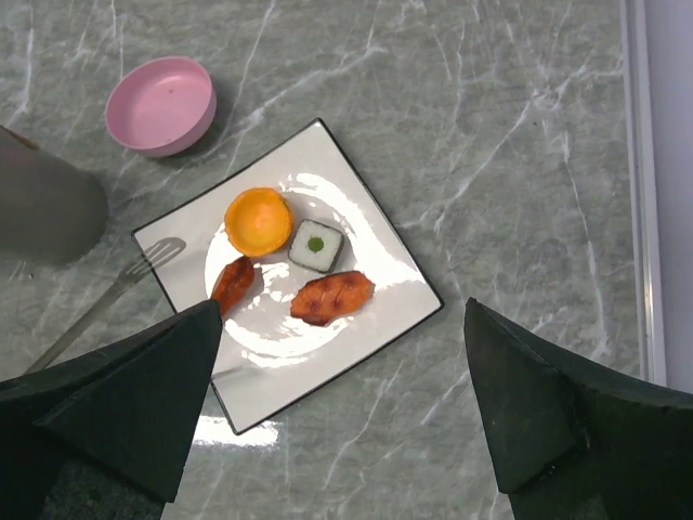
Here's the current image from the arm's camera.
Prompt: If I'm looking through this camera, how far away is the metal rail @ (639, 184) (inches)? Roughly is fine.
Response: 16 inches.

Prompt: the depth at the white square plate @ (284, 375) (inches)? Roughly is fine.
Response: 15 inches.

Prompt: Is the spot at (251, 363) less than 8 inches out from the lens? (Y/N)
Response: N.

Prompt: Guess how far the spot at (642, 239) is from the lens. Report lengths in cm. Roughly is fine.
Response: 39 centimetres.

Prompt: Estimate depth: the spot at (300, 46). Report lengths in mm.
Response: 450 millimetres.

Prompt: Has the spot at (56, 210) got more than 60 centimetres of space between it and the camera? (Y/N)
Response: N.

